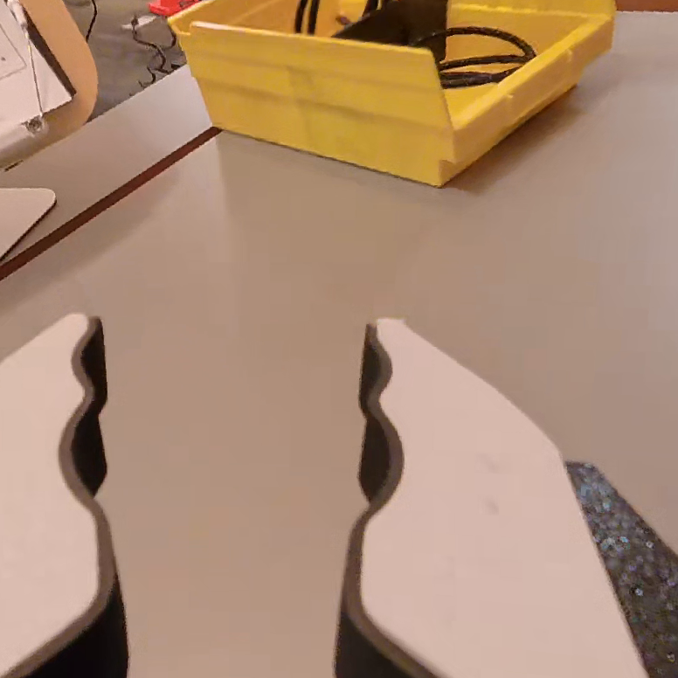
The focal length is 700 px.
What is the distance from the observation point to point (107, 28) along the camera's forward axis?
140.26 inches

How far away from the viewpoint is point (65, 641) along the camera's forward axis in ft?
0.208

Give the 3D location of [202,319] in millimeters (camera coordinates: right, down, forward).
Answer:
(-93, -13, 459)

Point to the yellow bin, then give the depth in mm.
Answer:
(397, 61), 483 mm

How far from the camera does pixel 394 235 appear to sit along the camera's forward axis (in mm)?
502

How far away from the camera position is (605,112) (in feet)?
1.930

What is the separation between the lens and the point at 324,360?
41.3 cm

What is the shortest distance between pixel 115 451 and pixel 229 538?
0.096m

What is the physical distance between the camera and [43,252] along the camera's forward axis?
1.820 ft

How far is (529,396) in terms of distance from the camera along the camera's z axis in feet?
1.225

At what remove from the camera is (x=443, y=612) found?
7.3 cm

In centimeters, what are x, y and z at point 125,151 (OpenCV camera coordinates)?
(-21.5, -18.4, 68.2)
